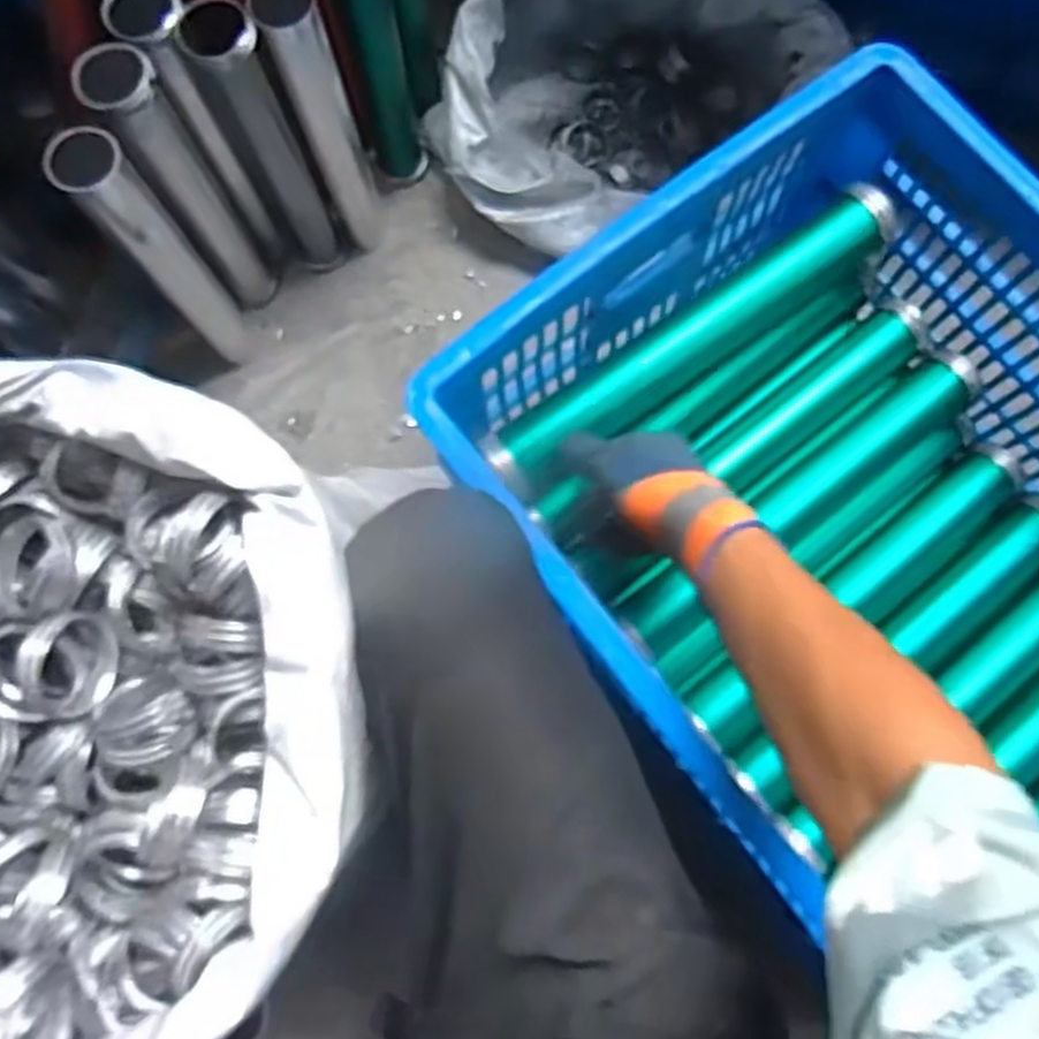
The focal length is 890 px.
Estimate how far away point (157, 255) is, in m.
0.83
